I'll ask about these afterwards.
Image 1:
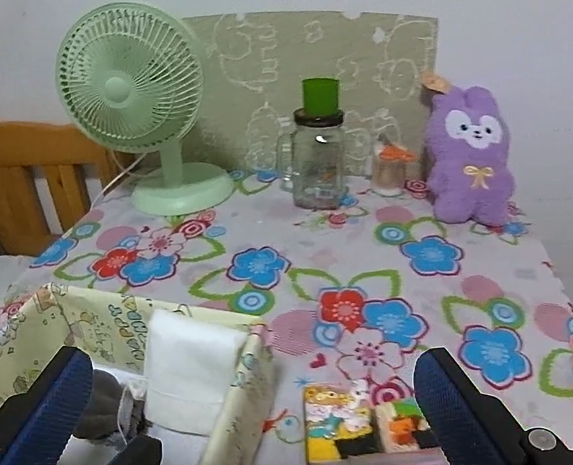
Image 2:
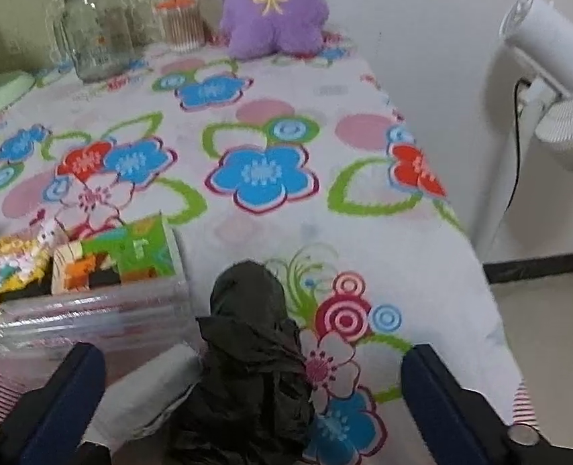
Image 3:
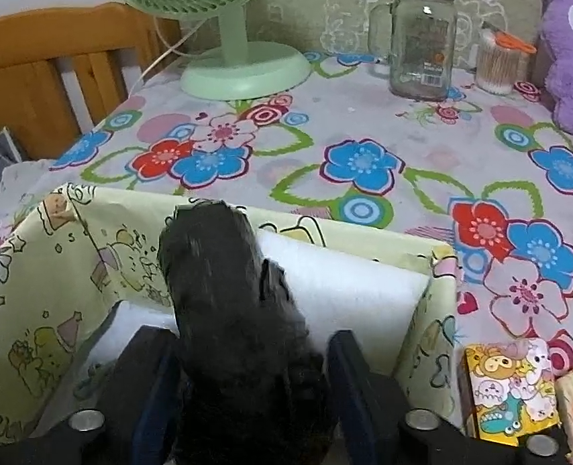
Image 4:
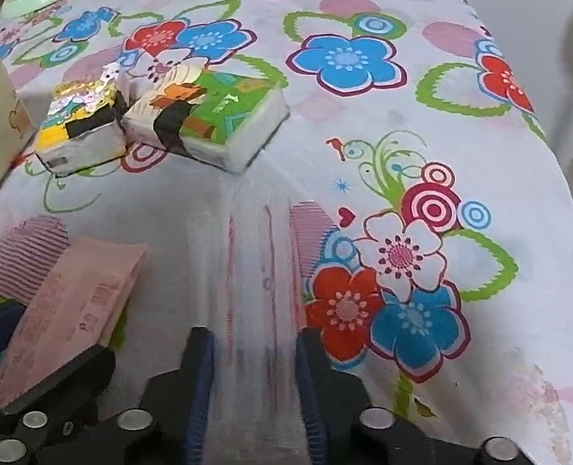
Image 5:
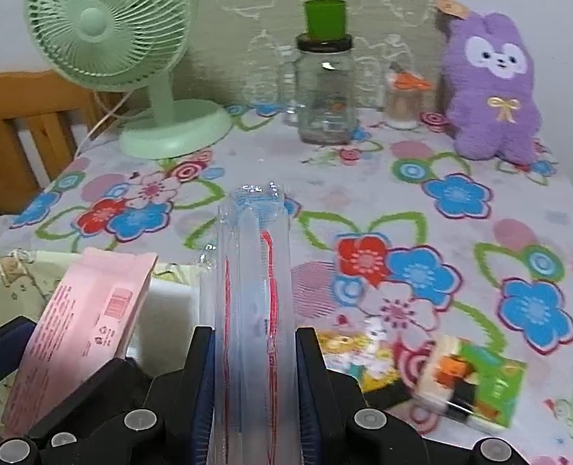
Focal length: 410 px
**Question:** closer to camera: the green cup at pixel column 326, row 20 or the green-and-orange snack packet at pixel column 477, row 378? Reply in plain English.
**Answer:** The green-and-orange snack packet, by the look of it.

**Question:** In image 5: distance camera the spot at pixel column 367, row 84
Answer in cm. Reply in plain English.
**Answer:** Maybe 62.2cm.

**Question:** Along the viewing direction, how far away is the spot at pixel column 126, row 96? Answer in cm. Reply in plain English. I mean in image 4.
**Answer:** It's about 24.1cm away.

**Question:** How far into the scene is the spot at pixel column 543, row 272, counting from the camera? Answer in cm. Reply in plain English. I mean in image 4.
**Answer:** Estimated at 15.9cm.

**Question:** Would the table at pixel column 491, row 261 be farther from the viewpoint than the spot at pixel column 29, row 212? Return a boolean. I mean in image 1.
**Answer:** false

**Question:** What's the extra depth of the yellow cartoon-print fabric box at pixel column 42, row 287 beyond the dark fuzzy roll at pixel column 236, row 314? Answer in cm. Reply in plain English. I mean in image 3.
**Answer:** Roughly 7.1cm.

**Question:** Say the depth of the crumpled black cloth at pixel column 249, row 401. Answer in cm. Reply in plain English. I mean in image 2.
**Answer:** Roughly 14.4cm from the viewpoint.

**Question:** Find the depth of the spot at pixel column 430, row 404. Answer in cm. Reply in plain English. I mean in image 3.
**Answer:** I'd say 11.1cm.

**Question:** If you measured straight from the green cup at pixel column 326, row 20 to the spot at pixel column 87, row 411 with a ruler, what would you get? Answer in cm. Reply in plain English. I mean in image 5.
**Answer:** Around 47.6cm, point to point.

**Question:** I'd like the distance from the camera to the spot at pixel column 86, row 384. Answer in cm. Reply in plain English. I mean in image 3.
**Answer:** I'd estimate 20.5cm.

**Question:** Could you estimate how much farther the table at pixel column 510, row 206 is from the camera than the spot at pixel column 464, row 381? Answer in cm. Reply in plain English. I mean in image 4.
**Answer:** Approximately 4.7cm.

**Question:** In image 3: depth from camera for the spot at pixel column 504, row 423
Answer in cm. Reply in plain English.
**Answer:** Estimated at 16.7cm.

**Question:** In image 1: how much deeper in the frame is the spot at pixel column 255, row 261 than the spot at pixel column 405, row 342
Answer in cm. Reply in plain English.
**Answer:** Around 12.7cm deeper.

